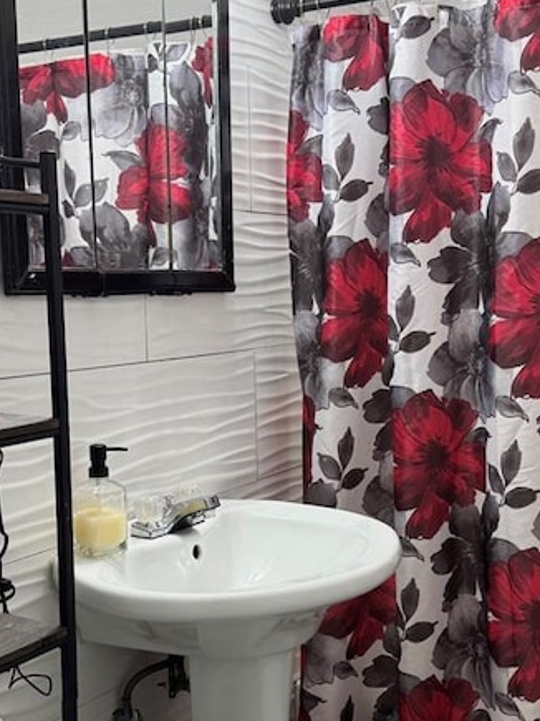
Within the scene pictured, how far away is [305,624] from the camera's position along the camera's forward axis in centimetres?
161

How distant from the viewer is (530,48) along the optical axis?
1.95m

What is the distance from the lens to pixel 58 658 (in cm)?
168

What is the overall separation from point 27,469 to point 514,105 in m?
1.18

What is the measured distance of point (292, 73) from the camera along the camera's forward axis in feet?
7.37

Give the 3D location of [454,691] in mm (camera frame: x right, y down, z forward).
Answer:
(423, 760, 2168)

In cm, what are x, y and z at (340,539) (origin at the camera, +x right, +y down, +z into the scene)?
(14, 34, 184)

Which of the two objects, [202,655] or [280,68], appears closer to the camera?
[202,655]

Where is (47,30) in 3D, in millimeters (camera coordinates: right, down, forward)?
(-366, -541, 1660)

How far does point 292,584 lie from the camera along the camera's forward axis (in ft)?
4.89

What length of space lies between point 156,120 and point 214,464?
2.33 ft

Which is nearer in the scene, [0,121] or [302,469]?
[0,121]

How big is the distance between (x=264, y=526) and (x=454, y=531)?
50 cm

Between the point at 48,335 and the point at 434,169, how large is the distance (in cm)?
97

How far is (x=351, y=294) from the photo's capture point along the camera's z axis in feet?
7.18

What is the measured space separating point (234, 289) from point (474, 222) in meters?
0.53

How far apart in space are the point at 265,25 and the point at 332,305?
64cm

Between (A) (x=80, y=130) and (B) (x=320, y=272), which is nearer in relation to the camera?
(A) (x=80, y=130)

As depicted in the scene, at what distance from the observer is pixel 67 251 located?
5.67ft

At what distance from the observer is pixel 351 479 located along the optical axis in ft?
7.25

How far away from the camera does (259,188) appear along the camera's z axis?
2.23 meters
